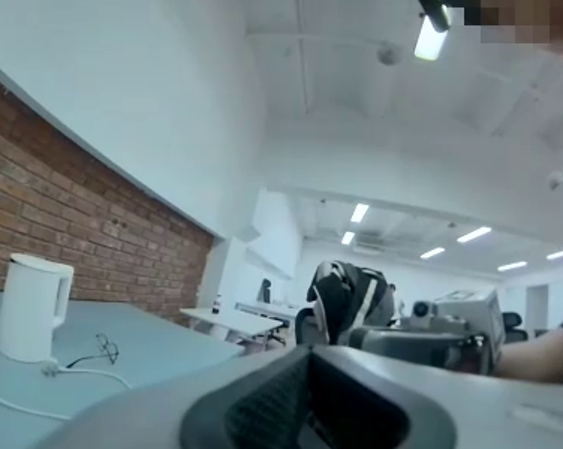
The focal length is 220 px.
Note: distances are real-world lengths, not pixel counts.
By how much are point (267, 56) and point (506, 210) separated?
3.124 metres

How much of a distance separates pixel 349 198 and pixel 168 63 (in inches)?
77.36

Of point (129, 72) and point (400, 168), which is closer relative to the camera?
point (129, 72)

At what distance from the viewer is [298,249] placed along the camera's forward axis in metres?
5.737

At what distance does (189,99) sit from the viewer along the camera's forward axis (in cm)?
128.7

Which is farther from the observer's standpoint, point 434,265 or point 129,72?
point 434,265

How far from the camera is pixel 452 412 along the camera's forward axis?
4.1 centimetres

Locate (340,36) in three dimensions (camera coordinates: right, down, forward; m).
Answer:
(0.470, -1.598, 1.556)

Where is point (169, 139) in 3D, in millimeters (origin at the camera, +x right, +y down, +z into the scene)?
(-654, -495, 1220)

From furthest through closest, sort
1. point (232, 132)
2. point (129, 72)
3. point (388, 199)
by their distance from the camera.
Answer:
point (388, 199) > point (232, 132) > point (129, 72)

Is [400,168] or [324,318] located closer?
[324,318]

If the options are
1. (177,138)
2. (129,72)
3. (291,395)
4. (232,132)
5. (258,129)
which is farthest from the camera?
(258,129)

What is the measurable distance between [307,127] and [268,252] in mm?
2117

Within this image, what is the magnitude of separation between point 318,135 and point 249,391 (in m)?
2.711

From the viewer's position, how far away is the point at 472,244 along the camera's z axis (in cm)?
400.0

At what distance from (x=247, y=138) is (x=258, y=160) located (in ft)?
1.082

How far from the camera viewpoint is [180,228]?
1658 mm

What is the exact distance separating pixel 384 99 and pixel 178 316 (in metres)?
2.990

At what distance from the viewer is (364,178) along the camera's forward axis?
228.6 centimetres

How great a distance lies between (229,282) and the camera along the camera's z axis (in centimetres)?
226.9

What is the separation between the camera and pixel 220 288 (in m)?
2.088

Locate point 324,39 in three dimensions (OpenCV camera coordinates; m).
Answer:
(0.334, -1.574, 1.589)

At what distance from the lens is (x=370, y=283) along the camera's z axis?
3.164 ft
